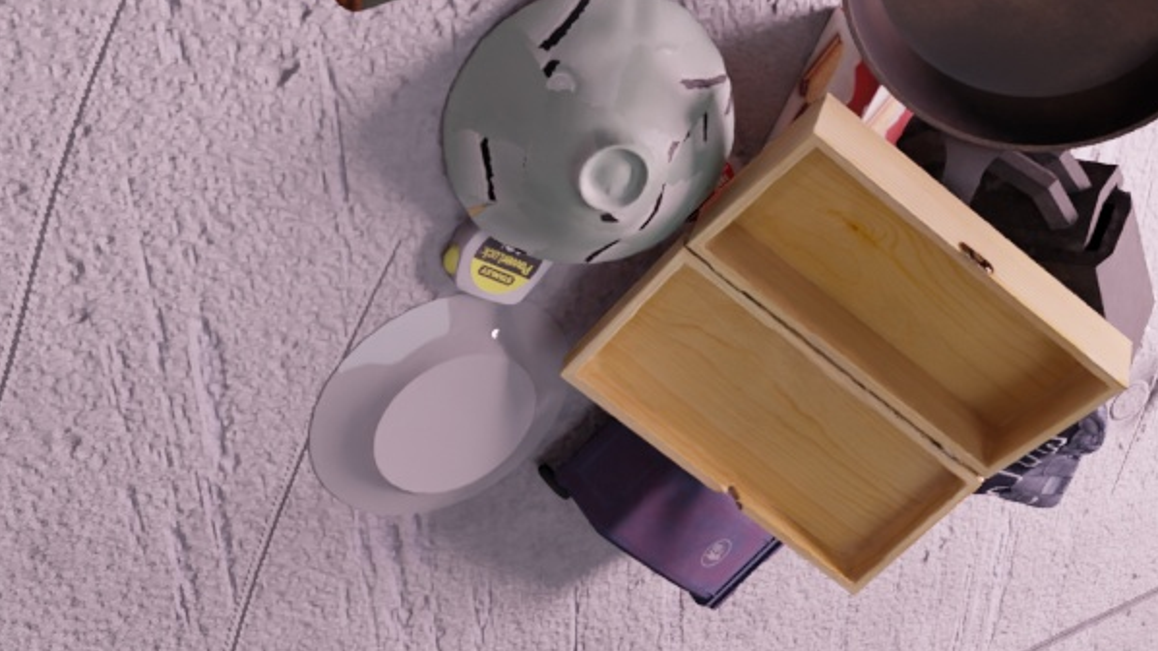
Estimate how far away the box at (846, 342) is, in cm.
108.4
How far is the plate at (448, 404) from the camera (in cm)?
110.7
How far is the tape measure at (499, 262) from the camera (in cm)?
105.6
